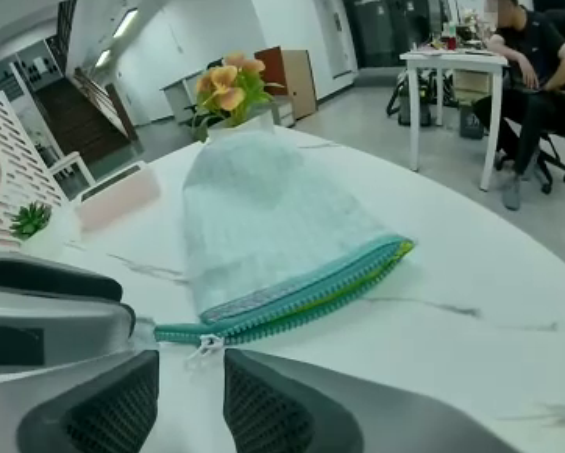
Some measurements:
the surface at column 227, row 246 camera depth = 0.159 meters
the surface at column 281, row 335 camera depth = 0.131 meters
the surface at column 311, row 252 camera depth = 0.150 meters
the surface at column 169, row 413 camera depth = 0.093 meters
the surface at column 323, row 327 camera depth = 0.133 meters
